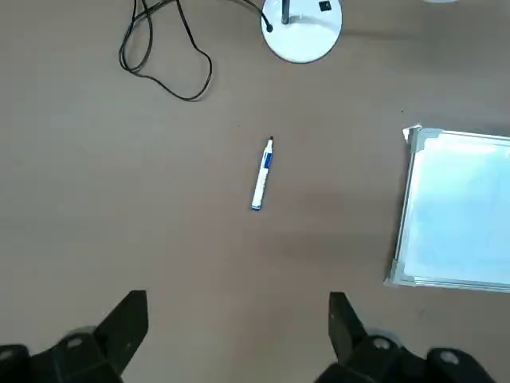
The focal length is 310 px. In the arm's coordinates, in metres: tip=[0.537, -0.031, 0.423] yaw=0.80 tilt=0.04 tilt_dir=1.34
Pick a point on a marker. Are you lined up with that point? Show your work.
Marker: at (262, 172)
Where the gripper would land: (248, 199)
Gap right in the image ~ 0.026 m
Gap up in the image ~ 0.049 m
Image right, in the arm's axes = (cos(yaw), sin(yaw)) = (cos(0.80), sin(0.80)) = (0.697, 0.717)
Image up, in the arm's axes = (-sin(yaw), cos(yaw)) = (-0.717, 0.697)
Move = gap right * image right + gap up * image up = 0.026 * (0.697, 0.717) + 0.049 * (-0.717, 0.697) = (-0.017, 0.053) m
Target = tip + move = (0.537, -0.031) + (-0.017, 0.053) = (0.520, 0.022) m
Length of the move = sqrt((-0.017)**2 + 0.053**2) = 0.056 m
Lined up (within 0.02 m)? 0.056 >= 0.02, so no
